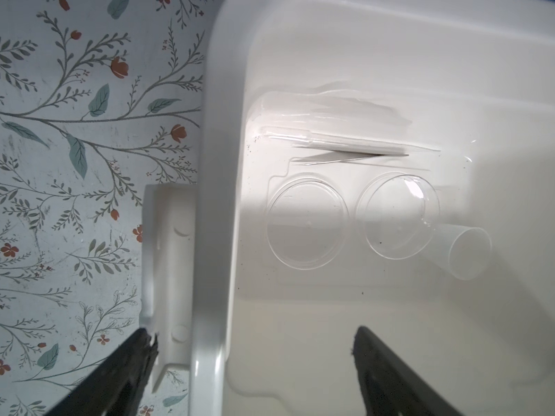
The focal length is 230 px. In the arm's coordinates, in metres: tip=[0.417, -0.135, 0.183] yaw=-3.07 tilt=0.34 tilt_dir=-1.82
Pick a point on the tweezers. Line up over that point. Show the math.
Tweezers: pixel (376, 156)
Spot straight below the gripper: (231, 234)
Error right in the image ≈ 0.145 m
Error up in the image ≈ 0.079 m
Image right, in the arm's axes = (cos(yaw), sin(yaw)) = (cos(-3.07), sin(-3.07)) = (-0.997, -0.072)
Image up, in the arm's axes = (-sin(yaw), cos(yaw)) = (0.072, -0.997)
Move = error right × image right + error up × image up = 0.145 × (-0.997, -0.072) + 0.079 × (0.072, -0.997) = (-0.139, -0.089) m
Goal = tip + move = (0.417, -0.135) + (-0.139, -0.089) = (0.278, -0.224) m
Distance to move = √((-0.139)² + (-0.089)²) = 0.165 m
Already lined up (within 0.02 m)? 0.165 ≥ 0.02, so no
